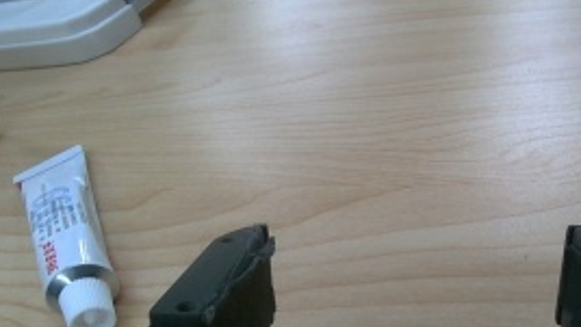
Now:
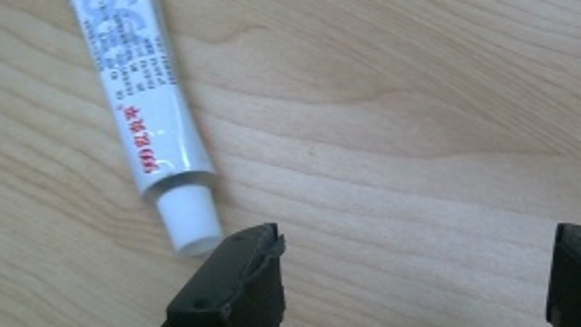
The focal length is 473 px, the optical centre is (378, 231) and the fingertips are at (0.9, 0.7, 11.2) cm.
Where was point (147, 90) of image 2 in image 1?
[63, 230]
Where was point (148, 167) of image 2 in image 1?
[51, 270]
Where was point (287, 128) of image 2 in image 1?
[183, 240]
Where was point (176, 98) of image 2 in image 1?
[85, 227]
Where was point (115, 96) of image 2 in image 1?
[39, 240]
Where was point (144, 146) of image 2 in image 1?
[51, 259]
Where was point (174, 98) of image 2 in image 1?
[83, 229]
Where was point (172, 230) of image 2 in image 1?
[67, 313]
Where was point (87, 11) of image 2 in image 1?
[34, 206]
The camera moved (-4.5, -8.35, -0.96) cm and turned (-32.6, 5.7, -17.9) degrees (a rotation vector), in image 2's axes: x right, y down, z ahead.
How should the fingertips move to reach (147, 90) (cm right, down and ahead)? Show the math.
Match in image 1: (63, 230)
Lens distortion: small
Corrected for the turn = (63, 230) rotated by (32.6, -5.7, 17.9) degrees = (-41, -243)
Parallax in y = -243 - 90 = -333 px
Pixels from centre = -243 - 231 = -474 px
Depth = (focal length * move down - pixels from centre * move ahead) / parallax = (473 * (-8.35) - (-474) * (-0.96)) / (-333) = (-3949.55 - 455.04) / (-333) = -4404.59 / (-333) = 13.2 cm
Right of the camera = (x - centre x) * depth / focal length = (147 - 378) * 13.2 / 473 = -6.4 cm
Down from the camera = (y - centre y) * depth / focal length = (90 - 231) * 13.2 / 473 = -3.9 cm
Offset = (right, down, depth) - fingertips = (-6.4, -3.9, 13.2) - (0.9, 0.7, 11.2) = (-7.3, -4.6, 2.0) cm
Between the fingers? no
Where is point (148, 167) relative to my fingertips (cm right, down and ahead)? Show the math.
Match in image 1: (51, 270)
Lens distortion: small
Corrected for the turn = (51, 270) rotated by (32.6, -5.7, 17.9) degrees = (-51, -181)
Parallax in y = -181 - 167 = -348 px
Pixels from centre = -181 - 231 = -412 px
Depth = (focal length * move down - pixels from centre * move ahead) / parallax = (473 * (-8.35) - (-412) * (-0.96)) / (-348) = (-3949.55 - 395.52) / (-348) = -4345.07 / (-348) = 12.5 cm
Right of the camera = (x - centre x) * depth / focal length = (148 - 378) * 12.5 / 473 = -6.1 cm
Down from the camera = (y - centre y) * depth / focal length = (167 - 231) * 12.5 / 473 = -1.7 cm
Offset = (right, down, depth) - fingertips = (-6.1, -1.7, 12.5) - (0.9, 0.7, 11.2) = (-7.0, -2.4, 1.3) cm
Between the fingers? no
